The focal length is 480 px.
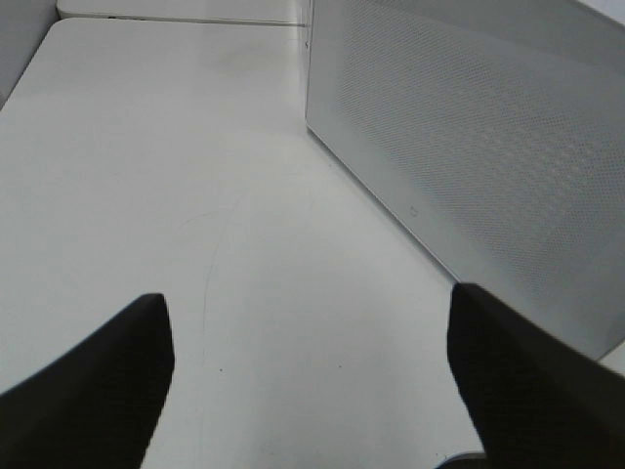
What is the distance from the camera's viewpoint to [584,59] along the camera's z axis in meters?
0.252

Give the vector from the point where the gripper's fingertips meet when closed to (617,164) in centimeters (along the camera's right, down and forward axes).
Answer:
(16.2, -5.7, 13.6)

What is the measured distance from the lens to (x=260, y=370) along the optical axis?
1.193ft

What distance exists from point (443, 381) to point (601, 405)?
12.61 inches

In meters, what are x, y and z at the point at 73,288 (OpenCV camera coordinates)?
(-0.194, 0.062, 0.399)

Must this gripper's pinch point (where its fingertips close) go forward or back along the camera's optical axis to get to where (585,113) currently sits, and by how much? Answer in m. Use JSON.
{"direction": "forward", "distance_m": 0.141}

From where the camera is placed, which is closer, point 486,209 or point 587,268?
point 587,268

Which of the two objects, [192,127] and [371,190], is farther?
[192,127]

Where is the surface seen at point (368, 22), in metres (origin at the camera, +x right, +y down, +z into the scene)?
(0.046, -0.149, 0.381)

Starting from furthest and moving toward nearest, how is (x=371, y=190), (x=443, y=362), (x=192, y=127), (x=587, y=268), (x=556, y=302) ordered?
(x=192, y=127)
(x=371, y=190)
(x=443, y=362)
(x=556, y=302)
(x=587, y=268)

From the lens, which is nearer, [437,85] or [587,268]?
[587,268]

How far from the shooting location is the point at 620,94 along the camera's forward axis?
9.56 inches

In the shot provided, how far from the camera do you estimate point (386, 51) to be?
0.376 m

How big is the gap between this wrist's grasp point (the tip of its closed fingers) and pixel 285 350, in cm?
26.6

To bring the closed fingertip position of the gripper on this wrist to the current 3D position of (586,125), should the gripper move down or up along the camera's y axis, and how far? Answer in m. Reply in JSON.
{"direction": "up", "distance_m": 0.079}

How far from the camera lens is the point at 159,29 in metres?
0.668

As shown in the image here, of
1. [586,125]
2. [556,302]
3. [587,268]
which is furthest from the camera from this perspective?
[556,302]

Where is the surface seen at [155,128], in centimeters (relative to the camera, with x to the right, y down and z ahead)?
(-17.1, -9.3, 53.4)

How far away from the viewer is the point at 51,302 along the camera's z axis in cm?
39.0

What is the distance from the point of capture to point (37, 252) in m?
0.419

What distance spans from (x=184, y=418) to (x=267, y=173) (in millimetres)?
249

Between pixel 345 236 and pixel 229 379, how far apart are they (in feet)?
0.543

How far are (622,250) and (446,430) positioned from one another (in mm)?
170

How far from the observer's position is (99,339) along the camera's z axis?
0.310 ft

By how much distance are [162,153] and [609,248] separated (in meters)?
0.409

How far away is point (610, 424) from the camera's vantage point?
0.063 meters

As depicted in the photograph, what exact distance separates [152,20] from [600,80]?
1.989 feet
